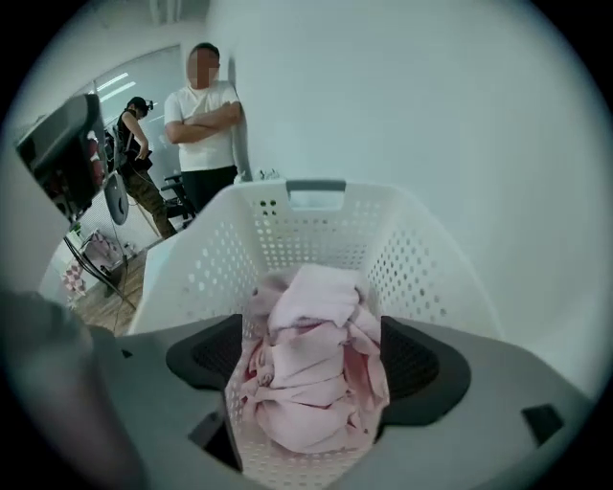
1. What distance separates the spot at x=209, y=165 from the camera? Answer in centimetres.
76.2
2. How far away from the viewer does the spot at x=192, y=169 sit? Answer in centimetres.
73.6
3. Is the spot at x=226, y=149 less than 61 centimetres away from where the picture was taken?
no
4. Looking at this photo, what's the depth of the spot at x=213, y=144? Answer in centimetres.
69.4
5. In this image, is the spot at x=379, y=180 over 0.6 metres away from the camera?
no
